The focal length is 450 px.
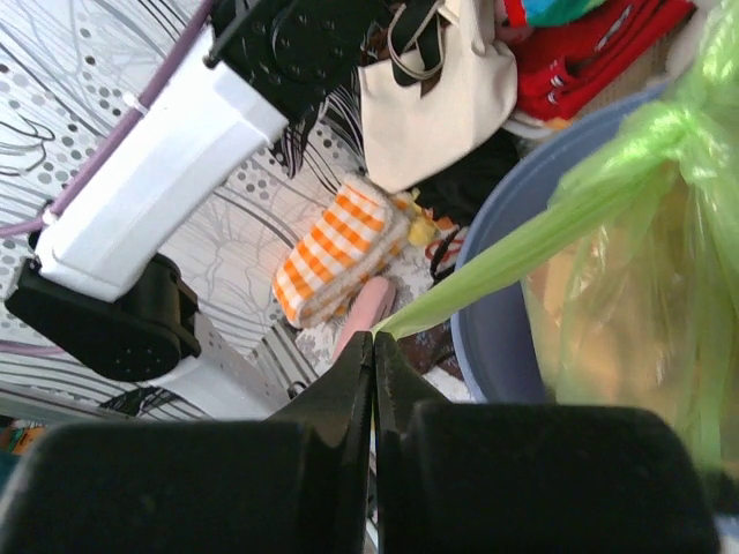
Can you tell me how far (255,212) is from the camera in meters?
0.789

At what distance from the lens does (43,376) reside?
719 millimetres

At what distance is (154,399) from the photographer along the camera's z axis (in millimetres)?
844

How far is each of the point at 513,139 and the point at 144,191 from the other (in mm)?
530

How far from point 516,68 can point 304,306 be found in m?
0.458

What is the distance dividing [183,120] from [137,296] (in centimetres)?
14.9

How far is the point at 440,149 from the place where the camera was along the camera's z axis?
656mm

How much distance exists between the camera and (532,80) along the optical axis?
548 mm

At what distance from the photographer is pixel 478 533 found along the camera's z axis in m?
0.029

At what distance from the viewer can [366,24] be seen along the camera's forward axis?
0.222 m

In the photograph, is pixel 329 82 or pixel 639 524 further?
pixel 329 82

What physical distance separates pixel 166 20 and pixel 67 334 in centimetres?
48.7

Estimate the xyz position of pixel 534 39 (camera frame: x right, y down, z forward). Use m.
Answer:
(0.213, -0.319, 0.582)

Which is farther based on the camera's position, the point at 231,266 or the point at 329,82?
the point at 231,266

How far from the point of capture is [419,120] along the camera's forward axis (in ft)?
2.265

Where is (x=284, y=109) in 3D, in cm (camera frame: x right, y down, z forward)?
(-4.7, -9.4, 24.1)

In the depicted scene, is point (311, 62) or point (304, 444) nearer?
point (304, 444)

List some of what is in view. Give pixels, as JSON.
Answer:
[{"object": "bag", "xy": [647, 277]}]
